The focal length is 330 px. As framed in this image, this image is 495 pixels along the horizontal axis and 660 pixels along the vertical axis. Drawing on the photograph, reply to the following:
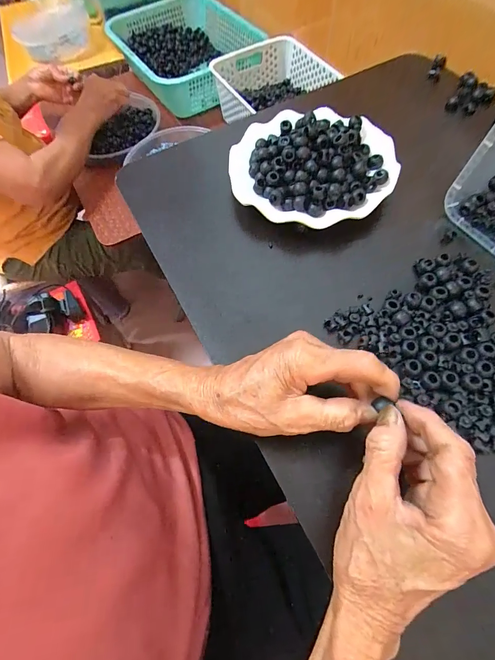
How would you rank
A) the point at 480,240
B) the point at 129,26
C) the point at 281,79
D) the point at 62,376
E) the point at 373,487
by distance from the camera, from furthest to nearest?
the point at 129,26 > the point at 281,79 > the point at 480,240 > the point at 62,376 > the point at 373,487

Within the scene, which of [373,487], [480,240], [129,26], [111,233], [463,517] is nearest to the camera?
[463,517]

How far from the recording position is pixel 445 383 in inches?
10.58

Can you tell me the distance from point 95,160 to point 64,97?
0.211m

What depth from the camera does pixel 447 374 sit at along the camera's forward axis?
271 millimetres

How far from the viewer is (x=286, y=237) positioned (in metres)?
0.372

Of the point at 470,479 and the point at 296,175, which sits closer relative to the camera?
the point at 470,479

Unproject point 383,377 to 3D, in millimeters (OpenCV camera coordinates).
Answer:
(84, 30, 207)

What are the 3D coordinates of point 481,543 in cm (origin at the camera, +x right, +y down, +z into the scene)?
(11.1, 10.2, 15.8)

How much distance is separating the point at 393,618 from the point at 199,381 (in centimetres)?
17.6

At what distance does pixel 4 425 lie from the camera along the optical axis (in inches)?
8.67

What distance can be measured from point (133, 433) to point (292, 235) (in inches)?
10.97

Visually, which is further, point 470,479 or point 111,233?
point 111,233

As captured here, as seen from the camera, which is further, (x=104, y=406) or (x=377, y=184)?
(x=377, y=184)

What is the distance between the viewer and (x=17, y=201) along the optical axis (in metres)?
0.659

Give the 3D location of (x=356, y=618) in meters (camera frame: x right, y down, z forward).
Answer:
(0.057, 0.152, 0.176)

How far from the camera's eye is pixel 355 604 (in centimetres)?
17.8

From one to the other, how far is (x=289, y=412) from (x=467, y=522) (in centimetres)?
10.4

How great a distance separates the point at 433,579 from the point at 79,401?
27.8cm

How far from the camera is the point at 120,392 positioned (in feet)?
0.909

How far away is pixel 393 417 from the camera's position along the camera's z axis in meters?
0.200

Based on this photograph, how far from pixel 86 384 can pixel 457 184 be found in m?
0.398

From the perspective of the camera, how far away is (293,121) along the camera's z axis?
40.8 centimetres
